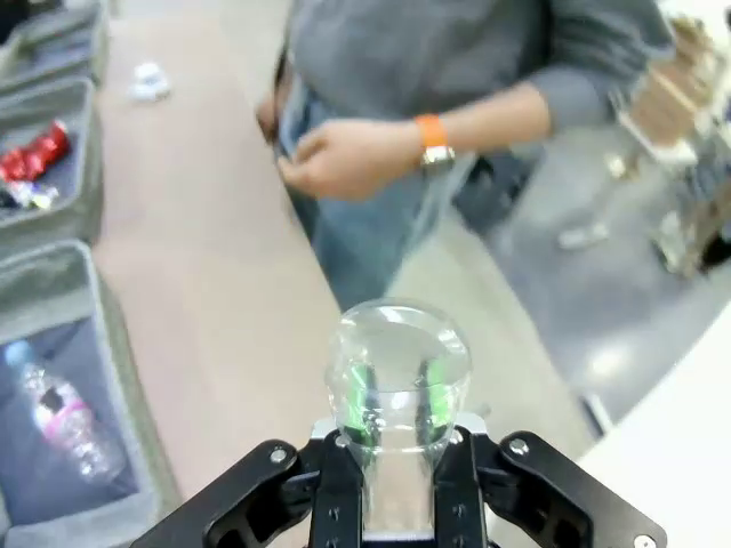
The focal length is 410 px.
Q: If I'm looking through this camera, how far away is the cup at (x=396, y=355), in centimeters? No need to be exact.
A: approx. 13 cm
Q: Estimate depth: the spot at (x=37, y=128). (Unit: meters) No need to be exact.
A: approx. 0.49 m
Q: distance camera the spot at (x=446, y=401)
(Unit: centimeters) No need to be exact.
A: approx. 11 cm
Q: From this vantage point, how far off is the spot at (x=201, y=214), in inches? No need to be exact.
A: approx. 20 in
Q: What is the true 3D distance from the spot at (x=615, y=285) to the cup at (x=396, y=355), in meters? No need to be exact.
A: approx. 2.36 m
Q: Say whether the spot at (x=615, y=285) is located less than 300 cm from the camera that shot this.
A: yes
